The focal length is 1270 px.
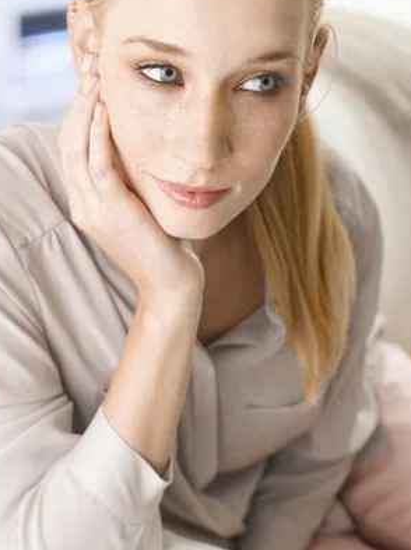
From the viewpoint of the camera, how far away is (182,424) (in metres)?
1.25

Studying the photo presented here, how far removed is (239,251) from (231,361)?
12 cm

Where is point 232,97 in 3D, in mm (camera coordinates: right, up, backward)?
(22, 143, -1021)

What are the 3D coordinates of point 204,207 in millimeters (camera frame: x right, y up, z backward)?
(-1, 56, -1054)

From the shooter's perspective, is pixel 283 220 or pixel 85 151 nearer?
pixel 85 151

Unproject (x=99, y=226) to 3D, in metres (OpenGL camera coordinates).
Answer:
(-0.09, 0.04, -1.07)

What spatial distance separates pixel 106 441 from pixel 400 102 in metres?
1.09

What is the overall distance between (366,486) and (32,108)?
2823mm

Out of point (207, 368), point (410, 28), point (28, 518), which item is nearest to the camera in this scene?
point (28, 518)

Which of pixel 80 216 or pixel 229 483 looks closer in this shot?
pixel 80 216

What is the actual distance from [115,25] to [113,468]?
14.1 inches

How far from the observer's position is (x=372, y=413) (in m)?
1.50

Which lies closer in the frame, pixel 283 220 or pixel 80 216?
pixel 80 216

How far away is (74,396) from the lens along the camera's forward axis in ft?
3.84

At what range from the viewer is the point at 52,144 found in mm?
1157

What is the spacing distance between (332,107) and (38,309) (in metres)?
0.90

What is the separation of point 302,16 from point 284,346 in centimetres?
40

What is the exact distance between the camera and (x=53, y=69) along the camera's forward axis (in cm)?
414

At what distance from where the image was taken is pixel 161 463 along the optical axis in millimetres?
1078

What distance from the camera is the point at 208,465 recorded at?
128cm

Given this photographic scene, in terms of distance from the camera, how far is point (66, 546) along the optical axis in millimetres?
1032

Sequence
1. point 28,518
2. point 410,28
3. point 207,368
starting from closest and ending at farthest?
point 28,518, point 207,368, point 410,28

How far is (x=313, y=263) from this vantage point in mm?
1293
